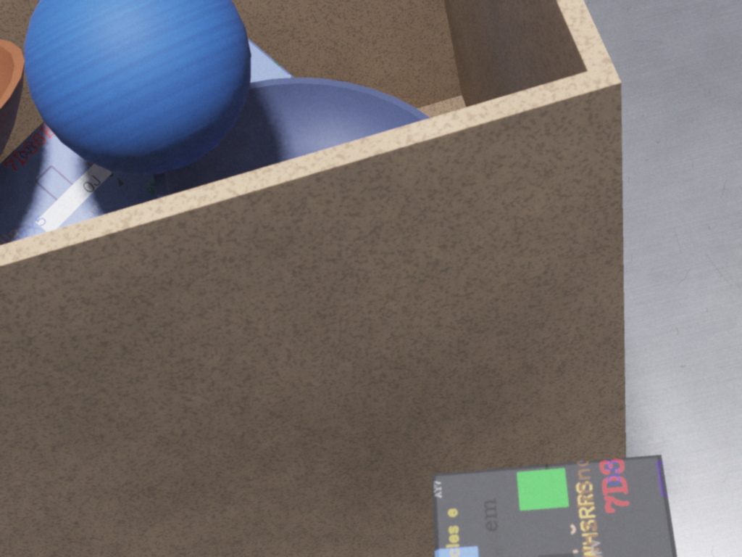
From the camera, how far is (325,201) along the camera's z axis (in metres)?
0.21

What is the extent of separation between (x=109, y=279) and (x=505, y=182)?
0.07m

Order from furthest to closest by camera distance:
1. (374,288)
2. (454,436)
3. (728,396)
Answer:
(728,396)
(454,436)
(374,288)

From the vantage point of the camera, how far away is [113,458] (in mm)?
268

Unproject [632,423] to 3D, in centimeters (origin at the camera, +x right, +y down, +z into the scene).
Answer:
(9.0, 5.0, 39.9)

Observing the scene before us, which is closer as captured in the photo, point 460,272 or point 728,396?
point 460,272

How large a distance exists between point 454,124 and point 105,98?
107 mm

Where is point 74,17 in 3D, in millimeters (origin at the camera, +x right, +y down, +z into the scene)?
(-69, -61, 271)

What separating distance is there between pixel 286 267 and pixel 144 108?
0.07 meters

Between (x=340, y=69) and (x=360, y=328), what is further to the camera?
(x=340, y=69)

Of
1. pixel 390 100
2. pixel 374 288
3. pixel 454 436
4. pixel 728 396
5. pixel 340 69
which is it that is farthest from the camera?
pixel 340 69

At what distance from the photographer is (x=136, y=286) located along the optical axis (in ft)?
0.71

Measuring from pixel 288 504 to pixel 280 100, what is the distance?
4.70 inches

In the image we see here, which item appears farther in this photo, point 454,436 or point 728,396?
point 728,396

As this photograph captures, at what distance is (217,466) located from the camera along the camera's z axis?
282mm

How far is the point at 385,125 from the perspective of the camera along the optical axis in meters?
0.35

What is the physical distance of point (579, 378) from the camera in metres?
0.28

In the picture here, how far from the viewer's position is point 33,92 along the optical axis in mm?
284

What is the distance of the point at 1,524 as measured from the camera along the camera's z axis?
283 millimetres

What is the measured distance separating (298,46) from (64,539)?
21.9 centimetres

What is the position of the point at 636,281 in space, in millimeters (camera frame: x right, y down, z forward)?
(98, 1, 428)

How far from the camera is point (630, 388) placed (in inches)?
15.97

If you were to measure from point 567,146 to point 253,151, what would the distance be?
0.15 metres
